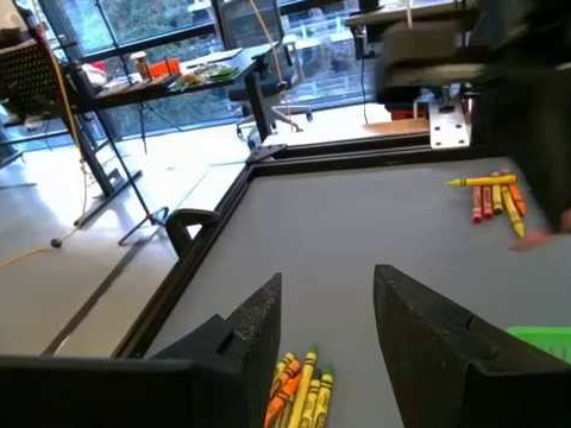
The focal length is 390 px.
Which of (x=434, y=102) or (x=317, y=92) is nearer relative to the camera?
(x=434, y=102)

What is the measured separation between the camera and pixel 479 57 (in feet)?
0.585

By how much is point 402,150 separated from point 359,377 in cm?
36.5

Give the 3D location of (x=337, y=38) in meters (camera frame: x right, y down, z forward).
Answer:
(0.414, -1.407, 3.091)

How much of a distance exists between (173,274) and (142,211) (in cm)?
226.2

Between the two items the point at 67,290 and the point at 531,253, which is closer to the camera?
the point at 531,253

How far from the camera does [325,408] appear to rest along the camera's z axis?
281 millimetres

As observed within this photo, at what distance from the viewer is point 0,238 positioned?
2.726m

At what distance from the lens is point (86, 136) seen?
246.4 centimetres

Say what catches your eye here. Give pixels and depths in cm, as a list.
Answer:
- cluttered desk (174,83): 191.1 cm

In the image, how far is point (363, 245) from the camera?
43.6 cm

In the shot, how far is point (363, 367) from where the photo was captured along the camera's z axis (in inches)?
12.12

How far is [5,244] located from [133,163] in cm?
116.0

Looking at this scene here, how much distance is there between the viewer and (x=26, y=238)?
2628mm

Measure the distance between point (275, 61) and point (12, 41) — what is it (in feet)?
4.518

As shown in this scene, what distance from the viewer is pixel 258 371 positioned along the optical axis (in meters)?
0.071

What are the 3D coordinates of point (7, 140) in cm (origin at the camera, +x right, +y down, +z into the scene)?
(-272.0, -71.7, 372.1)

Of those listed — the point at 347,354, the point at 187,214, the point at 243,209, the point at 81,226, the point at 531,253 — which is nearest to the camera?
the point at 347,354
